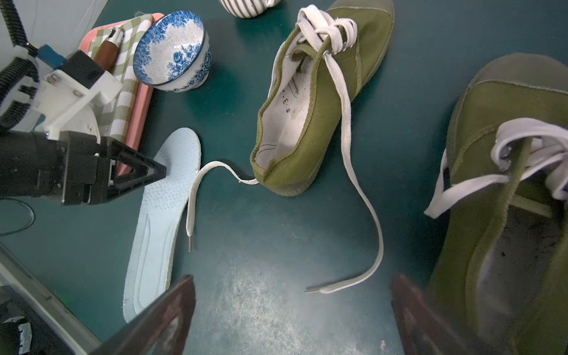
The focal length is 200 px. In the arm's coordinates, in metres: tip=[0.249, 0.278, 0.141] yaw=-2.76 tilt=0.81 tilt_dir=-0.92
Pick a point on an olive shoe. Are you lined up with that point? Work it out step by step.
Olive shoe: pixel (316, 101)
Going straight down, the gripper lands at: (319, 263)
Error right in the picture ≈ 0.010 m
Error up in the picture ≈ 0.146 m
Picture right, in the arm's axes = (cos(yaw), sin(yaw)) = (cos(-2.76), sin(-2.76)) = (-0.928, -0.372)
Picture up, in the arm's axes = (-sin(yaw), cos(yaw)) = (0.372, -0.928)
Move = error right * picture right + error up * picture up = 0.010 * (-0.928, -0.372) + 0.146 * (0.372, -0.928) = (0.045, -0.139) m
Target = tip + move = (0.249, 0.278) + (0.045, -0.139) = (0.294, 0.139) m
Length of the move = sqrt(0.045^2 + (-0.139)^2) = 0.146 m
Lined up (within 0.02 m)? 0.146 >= 0.02, so no
